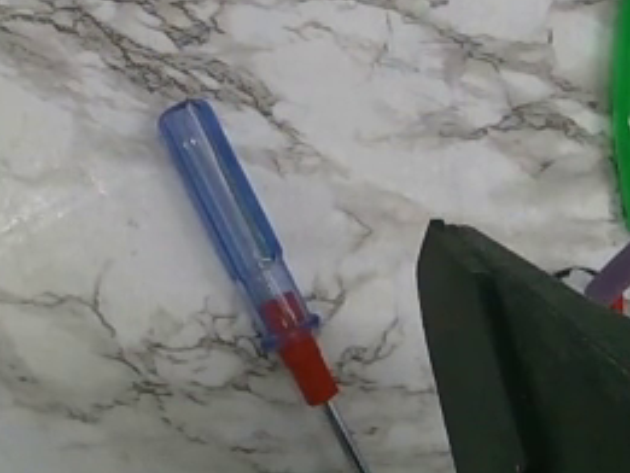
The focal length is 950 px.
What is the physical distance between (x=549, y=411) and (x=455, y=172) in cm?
29.6

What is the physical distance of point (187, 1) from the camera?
0.36 metres

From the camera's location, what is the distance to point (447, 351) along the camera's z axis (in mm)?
143

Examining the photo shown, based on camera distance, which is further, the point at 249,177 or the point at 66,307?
the point at 249,177

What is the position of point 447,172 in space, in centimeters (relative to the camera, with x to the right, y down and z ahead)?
(5.3, -2.7, 39.3)

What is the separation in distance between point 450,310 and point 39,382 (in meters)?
0.23

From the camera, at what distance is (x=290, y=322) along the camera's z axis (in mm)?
349

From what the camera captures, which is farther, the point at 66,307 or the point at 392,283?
the point at 392,283

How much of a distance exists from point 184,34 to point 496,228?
0.15 meters

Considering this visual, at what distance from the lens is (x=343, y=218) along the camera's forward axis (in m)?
0.38

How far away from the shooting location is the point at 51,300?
0.34 metres

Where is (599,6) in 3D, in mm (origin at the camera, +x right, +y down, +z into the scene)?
(124, -101, 421)

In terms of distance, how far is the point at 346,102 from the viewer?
1.249ft

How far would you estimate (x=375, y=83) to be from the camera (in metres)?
0.39

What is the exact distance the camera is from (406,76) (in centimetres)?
39.0

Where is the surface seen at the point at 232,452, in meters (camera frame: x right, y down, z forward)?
(-0.031, 0.079, 0.358)

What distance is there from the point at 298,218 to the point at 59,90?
104 mm

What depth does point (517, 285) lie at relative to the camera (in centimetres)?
11.6

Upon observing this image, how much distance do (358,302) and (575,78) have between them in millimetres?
138

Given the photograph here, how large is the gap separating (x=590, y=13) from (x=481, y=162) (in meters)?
0.09

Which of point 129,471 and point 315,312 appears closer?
point 129,471
